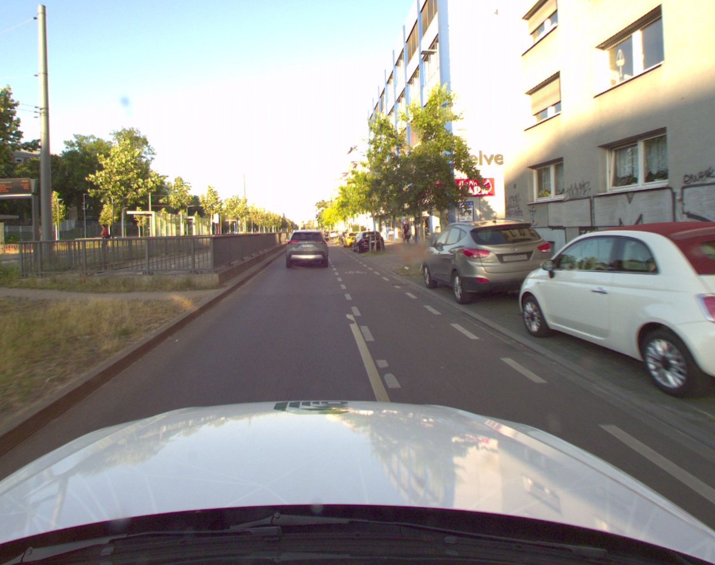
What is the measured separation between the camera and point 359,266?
20542 mm

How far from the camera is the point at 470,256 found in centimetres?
908

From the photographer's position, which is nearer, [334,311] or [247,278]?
[334,311]

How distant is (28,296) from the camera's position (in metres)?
10.0

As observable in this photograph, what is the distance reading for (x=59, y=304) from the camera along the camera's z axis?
360 inches

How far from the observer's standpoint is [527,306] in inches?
273

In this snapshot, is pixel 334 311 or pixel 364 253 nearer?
pixel 334 311

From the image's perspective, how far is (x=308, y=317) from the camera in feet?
27.4

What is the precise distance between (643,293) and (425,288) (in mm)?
7607

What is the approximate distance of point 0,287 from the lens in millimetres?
10786

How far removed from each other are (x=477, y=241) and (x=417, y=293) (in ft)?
8.97

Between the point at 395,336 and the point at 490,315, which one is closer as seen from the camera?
the point at 395,336

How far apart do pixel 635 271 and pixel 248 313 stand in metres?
6.35

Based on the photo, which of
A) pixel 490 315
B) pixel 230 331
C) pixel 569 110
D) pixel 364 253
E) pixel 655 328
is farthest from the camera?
pixel 364 253

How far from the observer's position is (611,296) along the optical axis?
5.13 meters

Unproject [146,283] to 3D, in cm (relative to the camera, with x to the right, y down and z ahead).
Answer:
(-572, 4, 1168)

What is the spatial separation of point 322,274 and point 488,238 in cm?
885

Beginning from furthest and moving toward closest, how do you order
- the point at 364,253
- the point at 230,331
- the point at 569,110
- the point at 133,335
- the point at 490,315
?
the point at 364,253, the point at 569,110, the point at 490,315, the point at 230,331, the point at 133,335

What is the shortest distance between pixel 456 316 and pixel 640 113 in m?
7.42

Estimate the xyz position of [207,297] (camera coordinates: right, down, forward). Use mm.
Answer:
(-3531, 332, 10262)

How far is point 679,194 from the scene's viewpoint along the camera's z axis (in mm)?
10634

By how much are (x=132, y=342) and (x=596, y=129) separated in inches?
515

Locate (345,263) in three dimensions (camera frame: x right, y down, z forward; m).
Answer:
(-0.75, -0.98, 22.75)
